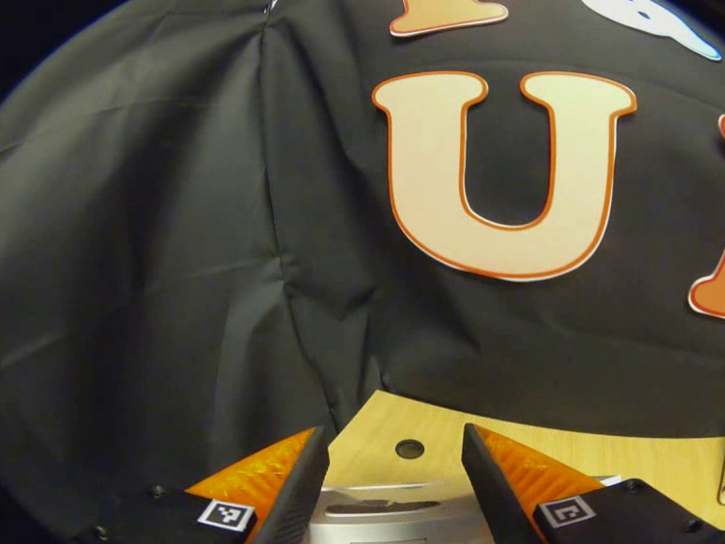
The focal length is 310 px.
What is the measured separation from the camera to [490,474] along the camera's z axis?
87 mm

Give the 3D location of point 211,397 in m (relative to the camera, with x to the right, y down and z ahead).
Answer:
(-0.323, 0.286, 0.540)

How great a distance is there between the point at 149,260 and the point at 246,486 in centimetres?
49.8

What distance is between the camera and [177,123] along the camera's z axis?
1.412 ft

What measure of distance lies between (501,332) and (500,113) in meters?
0.282

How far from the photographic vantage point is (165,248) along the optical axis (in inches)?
18.16

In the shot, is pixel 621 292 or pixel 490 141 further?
pixel 490 141

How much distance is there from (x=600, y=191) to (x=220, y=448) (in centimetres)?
83.0

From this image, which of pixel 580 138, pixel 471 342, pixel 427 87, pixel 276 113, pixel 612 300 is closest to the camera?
pixel 580 138

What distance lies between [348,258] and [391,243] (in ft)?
0.362

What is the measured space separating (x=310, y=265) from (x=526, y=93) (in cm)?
45.2

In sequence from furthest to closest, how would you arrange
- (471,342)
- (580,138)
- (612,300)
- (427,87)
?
1. (471,342)
2. (427,87)
3. (612,300)
4. (580,138)

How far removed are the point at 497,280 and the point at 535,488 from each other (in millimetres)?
272

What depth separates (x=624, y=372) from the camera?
249 millimetres

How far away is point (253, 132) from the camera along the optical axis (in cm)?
52.6

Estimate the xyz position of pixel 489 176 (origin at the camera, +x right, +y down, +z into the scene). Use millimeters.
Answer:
(132, -120, 297)

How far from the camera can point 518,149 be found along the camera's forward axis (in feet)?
0.871

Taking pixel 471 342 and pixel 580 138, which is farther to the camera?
pixel 471 342

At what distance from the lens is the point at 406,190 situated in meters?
0.368

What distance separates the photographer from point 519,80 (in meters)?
0.233

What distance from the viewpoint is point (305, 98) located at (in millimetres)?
459

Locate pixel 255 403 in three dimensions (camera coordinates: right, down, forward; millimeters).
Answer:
(-230, 305, 566)

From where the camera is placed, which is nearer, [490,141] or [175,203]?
[490,141]
